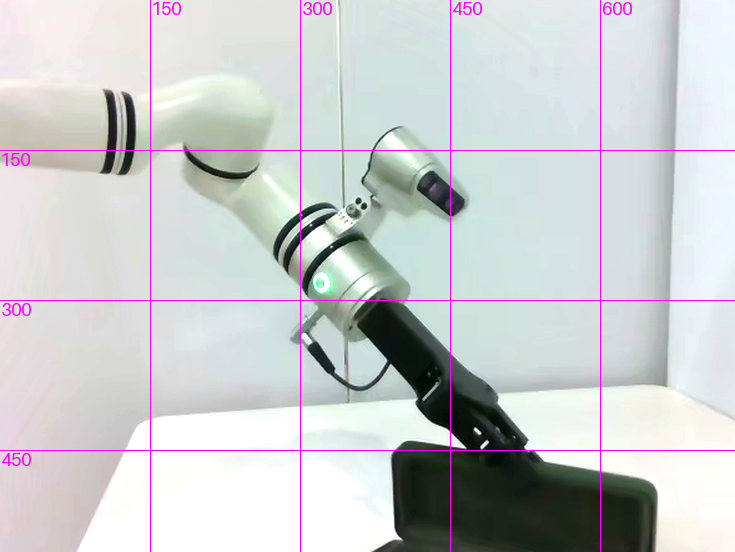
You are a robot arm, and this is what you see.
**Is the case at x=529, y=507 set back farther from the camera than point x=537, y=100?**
No

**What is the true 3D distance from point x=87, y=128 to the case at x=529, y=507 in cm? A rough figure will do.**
34 centimeters

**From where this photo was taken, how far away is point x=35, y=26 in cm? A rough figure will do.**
72 centimeters

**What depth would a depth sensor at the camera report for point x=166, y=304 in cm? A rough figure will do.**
79 centimeters

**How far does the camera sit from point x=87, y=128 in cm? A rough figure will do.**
45 centimeters

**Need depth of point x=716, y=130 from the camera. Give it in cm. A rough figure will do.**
75 centimeters

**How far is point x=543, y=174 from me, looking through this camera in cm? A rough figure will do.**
82 centimeters

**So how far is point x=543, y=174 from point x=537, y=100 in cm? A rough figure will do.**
8 centimeters

